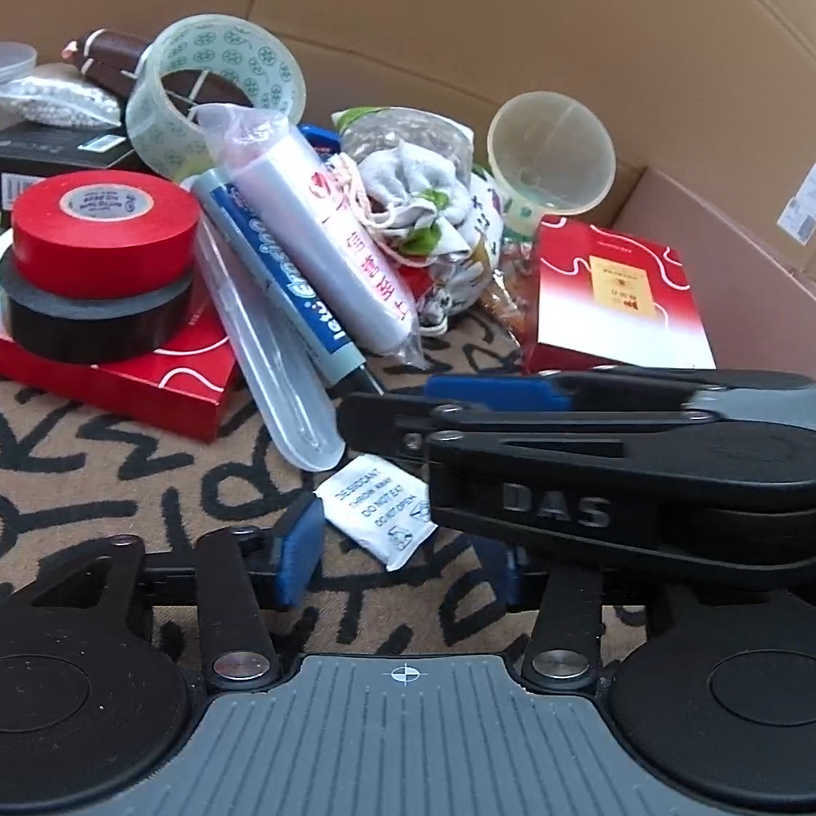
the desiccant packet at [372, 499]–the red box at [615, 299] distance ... 185 mm.
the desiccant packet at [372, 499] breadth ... 38 mm.
